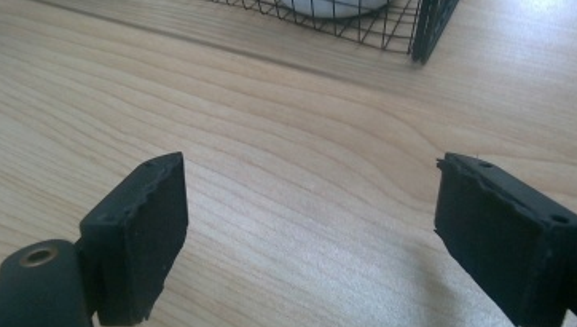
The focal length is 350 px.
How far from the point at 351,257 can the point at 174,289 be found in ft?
0.206

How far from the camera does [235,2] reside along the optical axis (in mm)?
229

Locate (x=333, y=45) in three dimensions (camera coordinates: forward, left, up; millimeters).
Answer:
(189, -25, 65)

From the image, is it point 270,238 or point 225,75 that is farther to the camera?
point 225,75

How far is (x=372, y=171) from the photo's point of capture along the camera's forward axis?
14.0 cm

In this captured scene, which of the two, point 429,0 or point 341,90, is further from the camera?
point 341,90

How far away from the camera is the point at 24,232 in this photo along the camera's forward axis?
0.143 metres

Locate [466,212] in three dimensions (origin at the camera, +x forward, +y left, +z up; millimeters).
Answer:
(84, -43, -12)

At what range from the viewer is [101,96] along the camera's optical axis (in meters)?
0.190

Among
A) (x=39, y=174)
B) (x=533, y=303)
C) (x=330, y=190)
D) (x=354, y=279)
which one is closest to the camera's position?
(x=533, y=303)

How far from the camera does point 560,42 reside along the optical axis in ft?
0.547

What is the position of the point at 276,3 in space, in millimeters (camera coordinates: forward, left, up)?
(213, 7, 100)

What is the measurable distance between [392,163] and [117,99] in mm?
147

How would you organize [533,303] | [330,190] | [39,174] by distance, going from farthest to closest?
1. [39,174]
2. [330,190]
3. [533,303]

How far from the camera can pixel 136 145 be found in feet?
0.538

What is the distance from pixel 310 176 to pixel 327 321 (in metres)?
0.055

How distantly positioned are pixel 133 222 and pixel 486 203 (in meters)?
0.073

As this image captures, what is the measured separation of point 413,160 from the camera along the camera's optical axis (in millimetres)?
140

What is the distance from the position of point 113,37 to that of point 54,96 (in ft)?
0.185

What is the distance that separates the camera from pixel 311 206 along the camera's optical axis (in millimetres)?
134

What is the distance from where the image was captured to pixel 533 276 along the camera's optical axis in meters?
0.066

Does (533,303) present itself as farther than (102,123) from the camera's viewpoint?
No

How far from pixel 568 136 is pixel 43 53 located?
29.4 centimetres
